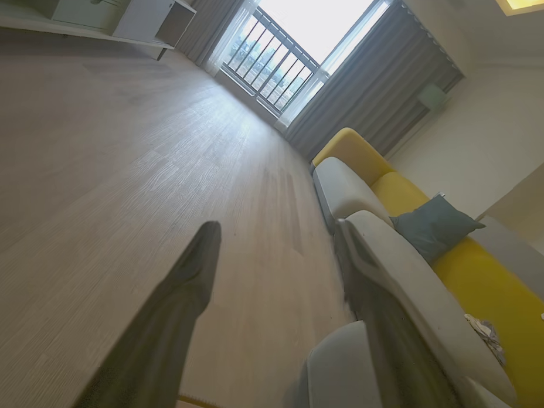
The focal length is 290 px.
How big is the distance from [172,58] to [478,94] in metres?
3.220

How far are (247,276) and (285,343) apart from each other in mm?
263

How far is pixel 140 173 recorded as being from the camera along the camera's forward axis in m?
1.089

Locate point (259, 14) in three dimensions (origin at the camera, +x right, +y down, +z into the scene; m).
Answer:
(-0.139, -2.132, 3.143)

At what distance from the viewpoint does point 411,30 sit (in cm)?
309.5

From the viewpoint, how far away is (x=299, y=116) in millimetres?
3468

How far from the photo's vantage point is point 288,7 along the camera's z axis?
313.5 cm

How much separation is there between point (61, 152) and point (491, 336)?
1.789 m

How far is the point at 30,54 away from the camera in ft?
3.798

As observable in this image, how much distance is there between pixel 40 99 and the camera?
100.4 centimetres

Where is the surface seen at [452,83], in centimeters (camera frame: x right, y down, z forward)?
(220.4, -147.2, 331.1)

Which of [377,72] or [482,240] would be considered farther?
[377,72]

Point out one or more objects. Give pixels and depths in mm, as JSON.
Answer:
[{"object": "blue-grey pillow", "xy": [435, 225], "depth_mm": 1817}, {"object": "yellow sofa", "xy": [499, 308], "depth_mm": 1341}]

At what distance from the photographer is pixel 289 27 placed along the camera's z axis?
3.235 metres

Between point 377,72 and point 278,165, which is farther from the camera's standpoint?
point 377,72

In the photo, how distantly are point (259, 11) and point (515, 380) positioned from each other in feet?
12.175

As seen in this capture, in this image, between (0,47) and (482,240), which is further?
(482,240)

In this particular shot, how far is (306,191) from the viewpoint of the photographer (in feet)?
7.879
